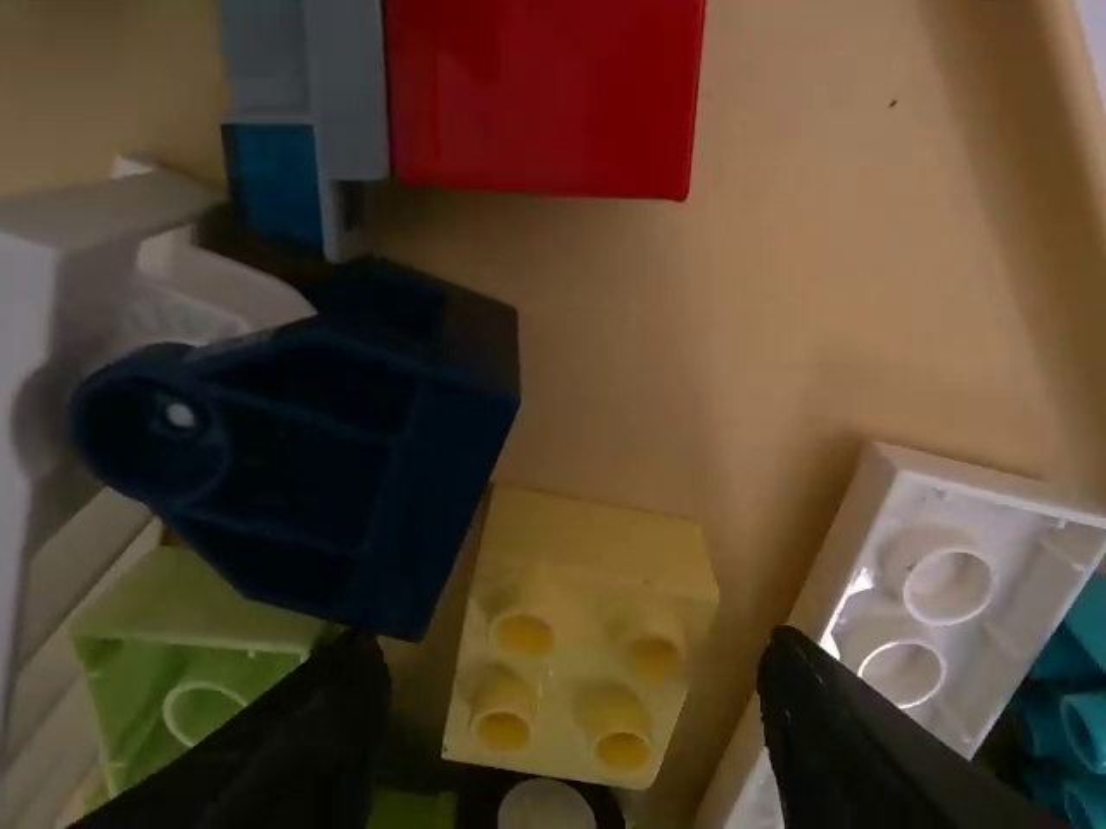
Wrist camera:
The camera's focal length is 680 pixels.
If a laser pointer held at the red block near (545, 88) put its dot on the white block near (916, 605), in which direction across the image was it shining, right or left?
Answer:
right
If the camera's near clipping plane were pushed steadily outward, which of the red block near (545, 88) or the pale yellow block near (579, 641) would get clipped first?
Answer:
the red block
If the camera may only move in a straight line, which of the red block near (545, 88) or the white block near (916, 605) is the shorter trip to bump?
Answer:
the red block
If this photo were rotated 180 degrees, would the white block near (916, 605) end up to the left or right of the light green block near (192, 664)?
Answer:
left
